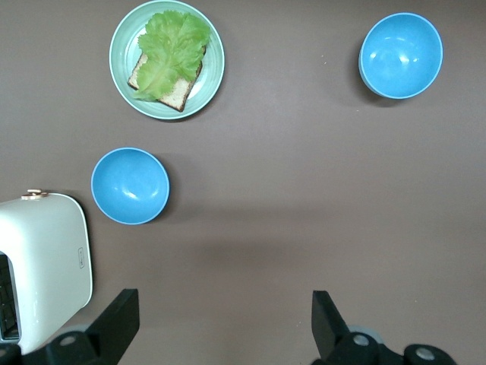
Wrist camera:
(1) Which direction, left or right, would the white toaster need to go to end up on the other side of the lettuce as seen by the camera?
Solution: Right.
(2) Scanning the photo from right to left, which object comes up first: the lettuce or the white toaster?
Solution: The lettuce.
